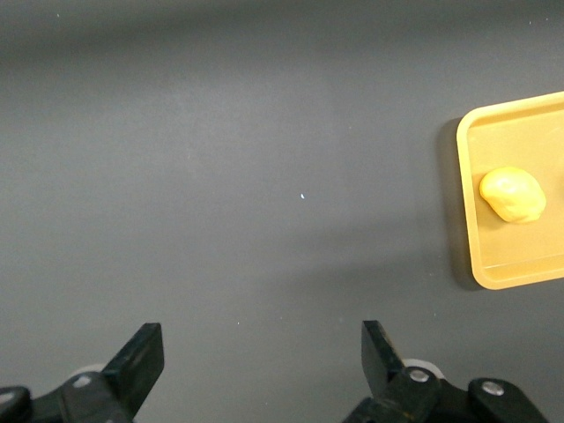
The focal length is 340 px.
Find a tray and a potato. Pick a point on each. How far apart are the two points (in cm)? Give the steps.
Tray: pixel (471, 221), depth ≈ 48.4 cm
Potato: pixel (511, 195), depth ≈ 46.0 cm
Gap in the image plane ≈ 5.5 cm
Depth gap = 48.4 - 46.0 = 2.4 cm
Straight-line distance = √(gap in the image plane² + depth gap²) = √(5.5² + 2.4²) = 6.0 cm
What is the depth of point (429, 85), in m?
0.483
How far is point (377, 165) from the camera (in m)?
0.498
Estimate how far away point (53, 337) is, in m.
0.528
